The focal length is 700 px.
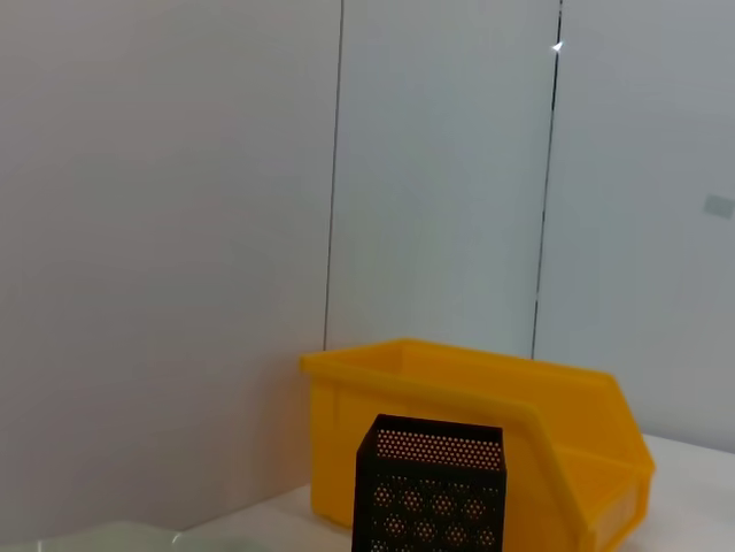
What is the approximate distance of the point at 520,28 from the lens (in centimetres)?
80.8

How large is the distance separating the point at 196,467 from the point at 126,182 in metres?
0.199

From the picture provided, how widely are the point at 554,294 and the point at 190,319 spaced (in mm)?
546

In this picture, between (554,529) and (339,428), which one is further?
(339,428)

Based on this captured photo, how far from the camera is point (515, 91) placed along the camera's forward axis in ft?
2.663

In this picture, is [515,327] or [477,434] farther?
[515,327]

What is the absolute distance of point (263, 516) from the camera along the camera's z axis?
1.681ft

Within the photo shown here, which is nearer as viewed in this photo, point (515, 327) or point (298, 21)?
point (298, 21)

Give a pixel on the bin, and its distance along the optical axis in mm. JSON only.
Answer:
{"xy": [459, 392], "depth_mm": 427}

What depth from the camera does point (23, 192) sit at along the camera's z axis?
370mm

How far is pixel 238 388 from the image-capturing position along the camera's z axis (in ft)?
1.655

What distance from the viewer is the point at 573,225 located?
0.860 meters

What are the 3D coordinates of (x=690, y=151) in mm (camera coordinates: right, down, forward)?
(365, -141, 779)

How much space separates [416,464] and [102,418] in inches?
7.83

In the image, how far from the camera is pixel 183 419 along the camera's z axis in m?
0.467

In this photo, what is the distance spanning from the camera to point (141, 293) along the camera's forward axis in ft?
1.413

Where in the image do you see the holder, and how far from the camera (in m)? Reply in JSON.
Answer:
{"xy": [431, 489], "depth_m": 0.332}

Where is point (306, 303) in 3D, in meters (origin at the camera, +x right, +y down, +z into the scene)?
(-0.043, 0.019, 0.556)

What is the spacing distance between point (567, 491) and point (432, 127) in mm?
397
